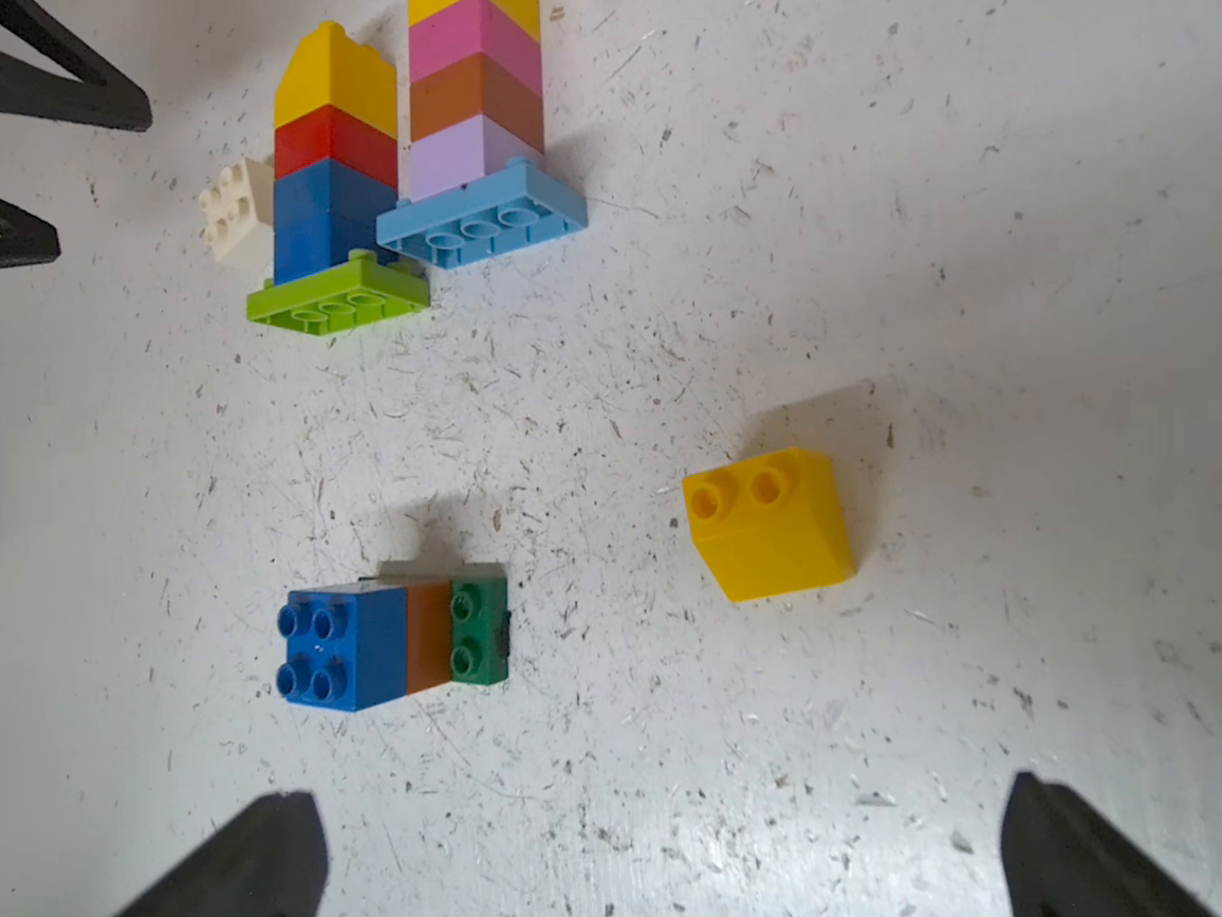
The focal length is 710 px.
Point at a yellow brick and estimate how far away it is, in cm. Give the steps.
Position in the image: (763, 507)
Edges: (751, 458), (782, 592)
Apparent size = sqrt((782 - 751)^2 + (592 - 458)^2) = 138 px
Physical size: about 3.6 cm
Depth = focal length * physical size / apparent size = 710 * 3.6 / 138 = 18.5 cm
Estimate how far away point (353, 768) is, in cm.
27.0
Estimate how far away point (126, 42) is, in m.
0.406
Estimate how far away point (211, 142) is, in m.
0.354
